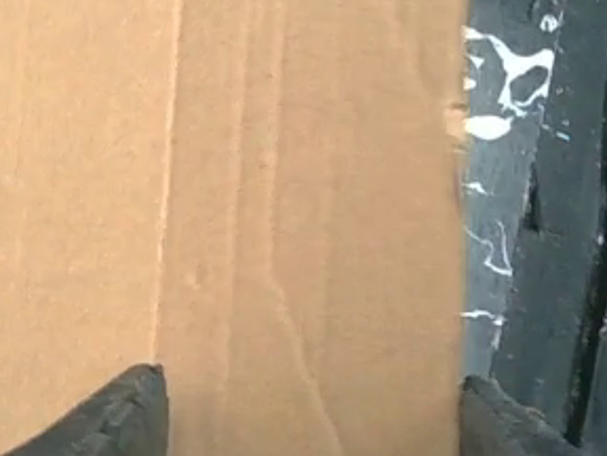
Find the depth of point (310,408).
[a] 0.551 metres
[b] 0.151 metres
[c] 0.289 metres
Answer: [b] 0.151 metres
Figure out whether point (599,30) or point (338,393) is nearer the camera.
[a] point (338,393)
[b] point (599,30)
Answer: [a] point (338,393)
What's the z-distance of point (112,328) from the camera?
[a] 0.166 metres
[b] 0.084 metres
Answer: [a] 0.166 metres
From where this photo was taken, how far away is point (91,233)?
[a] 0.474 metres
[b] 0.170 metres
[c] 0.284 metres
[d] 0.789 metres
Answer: [b] 0.170 metres
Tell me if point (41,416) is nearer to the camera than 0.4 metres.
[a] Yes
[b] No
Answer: [a] Yes
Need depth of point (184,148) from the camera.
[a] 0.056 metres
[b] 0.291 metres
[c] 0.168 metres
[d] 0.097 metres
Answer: [c] 0.168 metres
